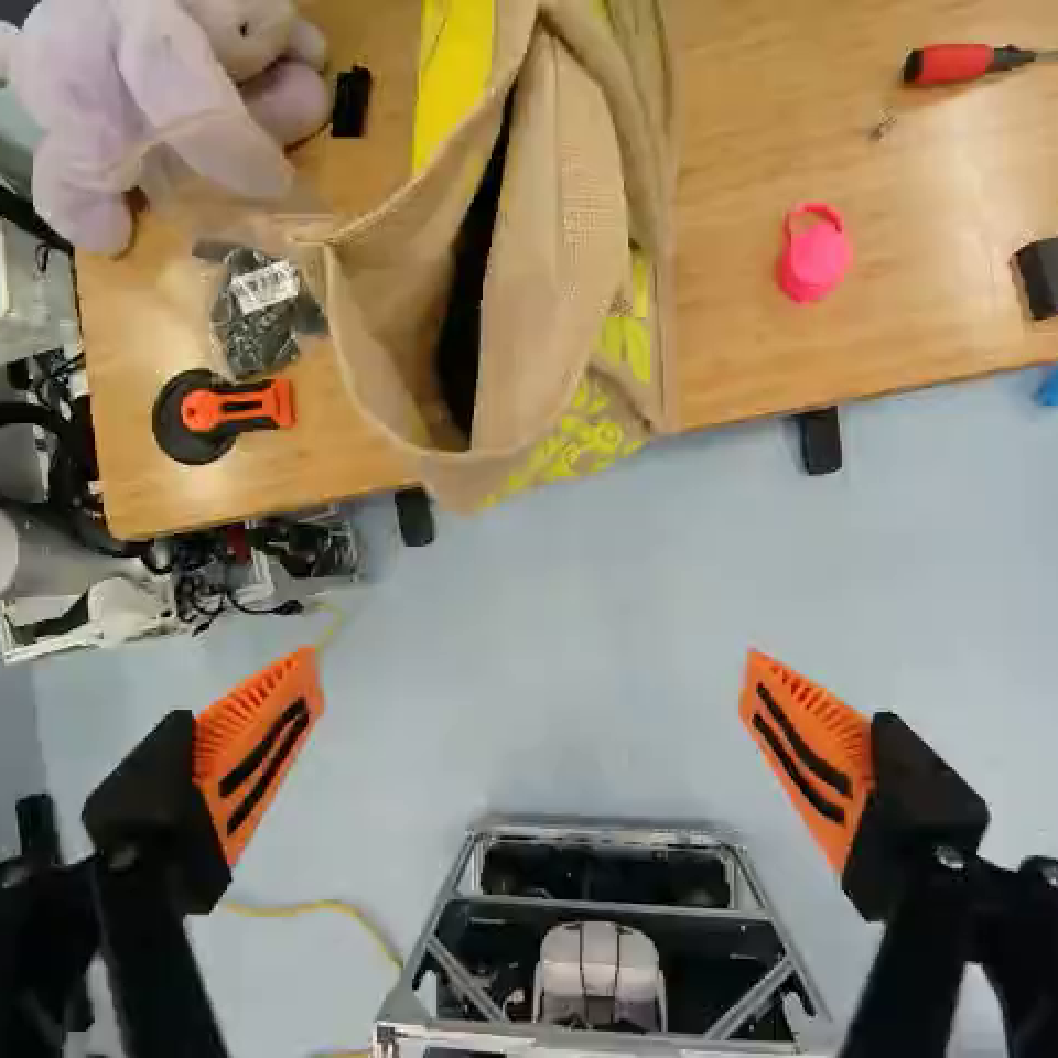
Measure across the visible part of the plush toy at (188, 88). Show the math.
True span ≈ 26.7 cm
Endpoints: (42, 139), (325, 42)
Apparent span = √((325 − 42)² + (139 − 42)²) = 299 px
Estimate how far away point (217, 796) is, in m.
0.120
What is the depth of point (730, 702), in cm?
113.6
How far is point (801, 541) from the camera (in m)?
1.127
